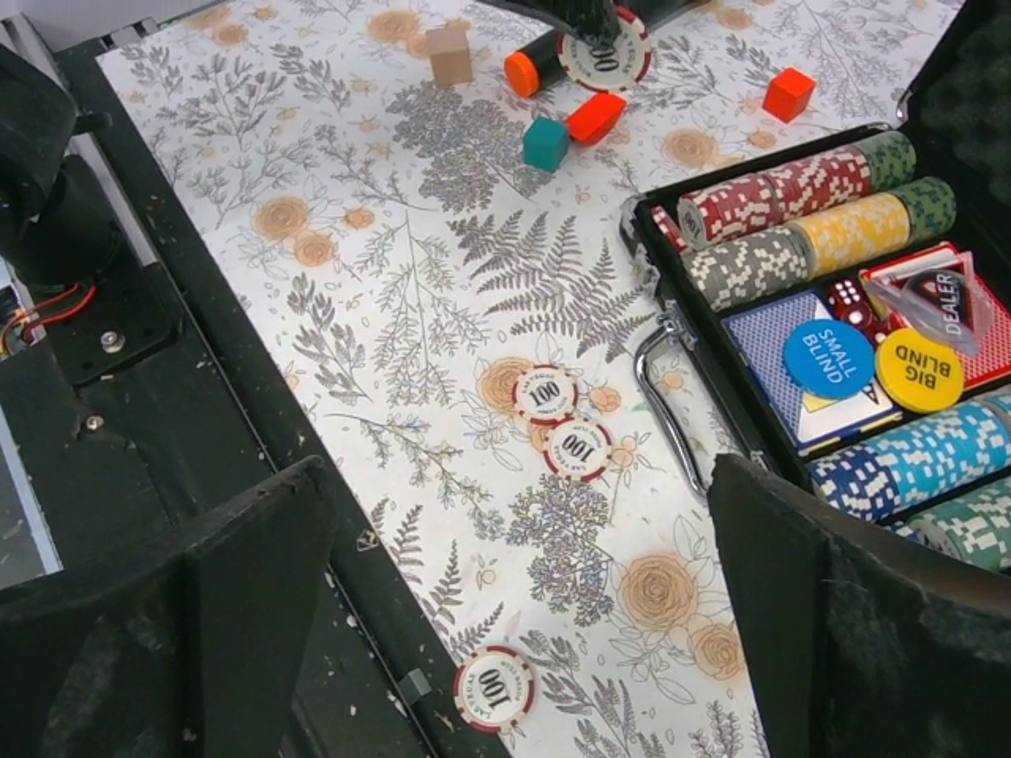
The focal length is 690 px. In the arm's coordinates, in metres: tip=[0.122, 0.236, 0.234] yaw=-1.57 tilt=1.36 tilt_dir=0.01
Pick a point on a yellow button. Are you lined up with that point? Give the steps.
Yellow button: at (920, 371)
Spot straight below the gripper: (541, 632)
Error right in the picture ≈ 0.212 m
Error up in the picture ≈ 0.131 m
Picture right, in the arm's axes = (cos(yaw), sin(yaw)) = (cos(-1.57), sin(-1.57)) = (0.001, -1.000)
Picture up, in the arm's axes = (-sin(yaw), cos(yaw)) = (1.000, 0.001)
Move = error right × picture right + error up × picture up = 0.212 × (0.001, -1.000) + 0.131 × (1.000, 0.001) = (0.131, -0.212) m
Goal = tip + move = (0.122, 0.236) + (0.131, -0.212) = (0.253, 0.024) m
Distance to move = √(0.131² + (-0.212)²) = 0.249 m
Lined up (within 0.02 m)? 0.249 ≥ 0.02, so no
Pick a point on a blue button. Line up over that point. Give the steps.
Blue button: at (826, 348)
Spot straight below the gripper: (541, 632)
Error right in the picture ≈ 0.165 m
Error up in the picture ≈ 0.148 m
Picture right, in the arm's axes = (cos(yaw), sin(yaw)) = (cos(-1.57), sin(-1.57)) = (0.001, -1.000)
Picture up, in the arm's axes = (-sin(yaw), cos(yaw)) = (1.000, 0.001)
Move = error right × picture right + error up × picture up = 0.165 × (0.001, -1.000) + 0.148 × (1.000, 0.001) = (0.148, -0.165) m
Goal = tip + move = (0.122, 0.236) + (0.148, -0.165) = (0.270, 0.071) m
Distance to move = √(0.148² + (-0.165)²) = 0.222 m
Lined up to begin with (within 0.02 m)? 0.222 ≥ 0.02, so no
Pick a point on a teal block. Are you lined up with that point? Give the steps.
Teal block: at (548, 133)
Spot straight below the gripper: (541, 632)
Error right in the picture ≈ 0.009 m
Error up in the picture ≈ 0.334 m
Picture right, in the arm's axes = (cos(yaw), sin(yaw)) = (cos(-1.57), sin(-1.57)) = (0.001, -1.000)
Picture up, in the arm's axes = (-sin(yaw), cos(yaw)) = (1.000, 0.001)
Move = error right × picture right + error up × picture up = 0.009 × (0.001, -1.000) + 0.334 × (1.000, 0.001) = (0.334, -0.009) m
Goal = tip + move = (0.122, 0.236) + (0.334, -0.009) = (0.456, 0.227) m
Distance to move = √(0.334² + (-0.009)²) = 0.334 m
Lined up (within 0.02 m)? 0.334 ≥ 0.02, so no
